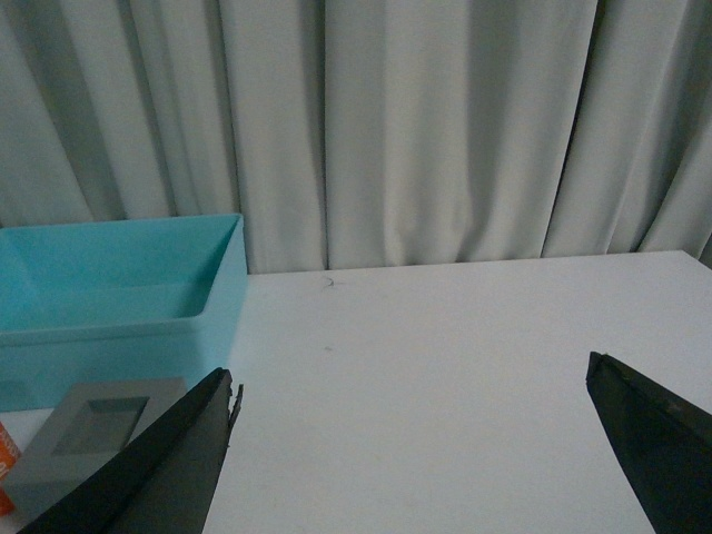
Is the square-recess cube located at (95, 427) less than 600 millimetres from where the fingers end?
yes
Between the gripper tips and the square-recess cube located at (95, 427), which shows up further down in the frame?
the square-recess cube located at (95, 427)
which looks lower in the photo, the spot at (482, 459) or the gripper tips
the spot at (482, 459)
